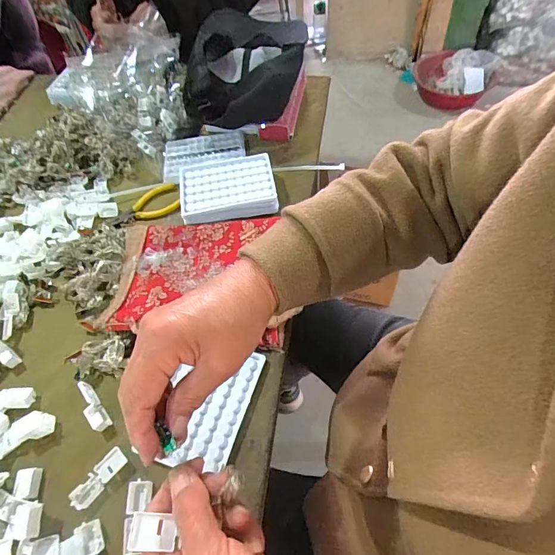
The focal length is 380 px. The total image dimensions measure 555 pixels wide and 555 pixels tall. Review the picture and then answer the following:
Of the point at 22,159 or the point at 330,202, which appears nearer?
the point at 330,202

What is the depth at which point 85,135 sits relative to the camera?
1.949 ft

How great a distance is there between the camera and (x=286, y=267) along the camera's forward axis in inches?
10.28

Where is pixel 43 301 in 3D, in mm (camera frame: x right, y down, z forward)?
(-289, 29, 467)

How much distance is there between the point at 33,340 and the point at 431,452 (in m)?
0.442

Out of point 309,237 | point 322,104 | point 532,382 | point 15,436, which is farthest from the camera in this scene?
point 322,104

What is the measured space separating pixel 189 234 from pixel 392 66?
193.7 cm

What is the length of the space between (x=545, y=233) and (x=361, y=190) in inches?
5.25

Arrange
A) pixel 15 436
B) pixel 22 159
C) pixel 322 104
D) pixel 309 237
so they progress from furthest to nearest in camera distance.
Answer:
pixel 322 104 → pixel 22 159 → pixel 15 436 → pixel 309 237

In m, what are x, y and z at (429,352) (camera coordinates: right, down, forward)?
(0.096, 0.048, 0.239)

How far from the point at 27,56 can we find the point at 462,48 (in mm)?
1707

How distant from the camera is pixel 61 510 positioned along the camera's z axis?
34.2cm

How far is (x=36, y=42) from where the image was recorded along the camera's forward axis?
1111 millimetres

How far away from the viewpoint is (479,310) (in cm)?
20.3

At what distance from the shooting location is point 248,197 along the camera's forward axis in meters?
0.495

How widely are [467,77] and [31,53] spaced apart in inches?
64.69

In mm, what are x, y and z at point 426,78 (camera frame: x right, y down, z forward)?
(655, -875, 1658)

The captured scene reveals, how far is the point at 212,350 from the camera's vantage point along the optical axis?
9.46 inches

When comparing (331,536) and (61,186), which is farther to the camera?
(61,186)

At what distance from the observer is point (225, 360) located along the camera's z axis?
9.62 inches

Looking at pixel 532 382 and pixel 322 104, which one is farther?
pixel 322 104

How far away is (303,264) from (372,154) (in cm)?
155.9

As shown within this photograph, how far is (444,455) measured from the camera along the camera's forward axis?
0.214m
